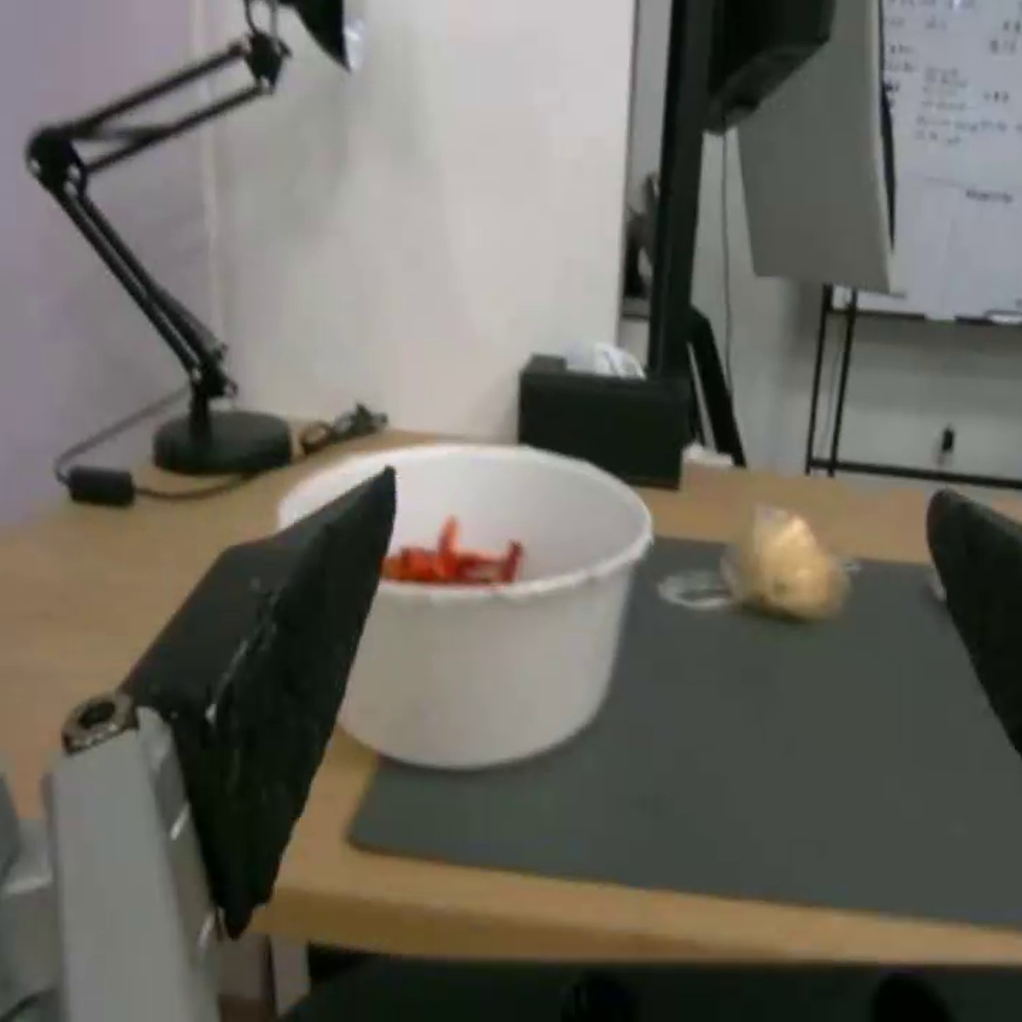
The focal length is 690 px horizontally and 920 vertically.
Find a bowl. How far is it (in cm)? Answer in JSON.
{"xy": [471, 676], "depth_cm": 36.2}
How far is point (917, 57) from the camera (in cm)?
266.8
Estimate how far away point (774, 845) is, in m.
0.363
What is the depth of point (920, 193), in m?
2.807
